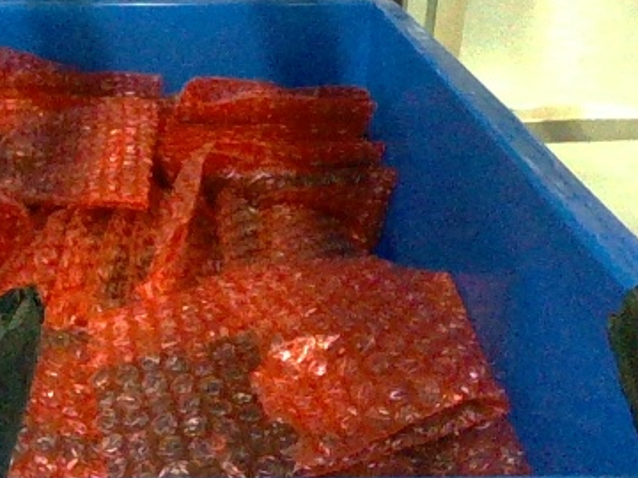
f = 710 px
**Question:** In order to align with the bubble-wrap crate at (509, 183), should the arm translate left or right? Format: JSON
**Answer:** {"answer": "right"}

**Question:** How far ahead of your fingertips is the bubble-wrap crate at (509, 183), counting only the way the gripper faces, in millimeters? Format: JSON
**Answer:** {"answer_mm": 151}

